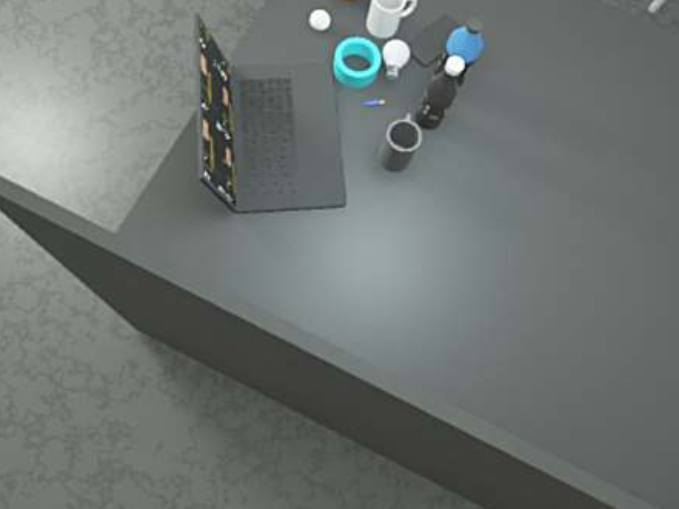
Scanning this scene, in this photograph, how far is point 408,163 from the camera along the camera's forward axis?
4.694 feet

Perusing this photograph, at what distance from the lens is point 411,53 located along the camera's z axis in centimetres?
151.3

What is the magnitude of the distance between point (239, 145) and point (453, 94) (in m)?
0.450

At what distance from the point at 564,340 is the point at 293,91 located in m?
0.761

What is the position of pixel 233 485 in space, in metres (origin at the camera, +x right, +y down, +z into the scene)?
(-0.273, 0.588, 1.833)

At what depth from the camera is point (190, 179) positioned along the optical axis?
1393 mm

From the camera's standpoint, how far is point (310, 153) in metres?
1.422

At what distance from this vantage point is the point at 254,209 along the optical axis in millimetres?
1378

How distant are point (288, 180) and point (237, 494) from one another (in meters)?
0.889

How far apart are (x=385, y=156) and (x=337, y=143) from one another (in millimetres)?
111

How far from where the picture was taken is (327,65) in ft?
4.852

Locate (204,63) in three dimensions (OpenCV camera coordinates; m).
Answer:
(-0.254, -0.358, 1.259)

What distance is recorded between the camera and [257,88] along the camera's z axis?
1.446m

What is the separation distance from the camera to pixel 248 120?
4.675 ft
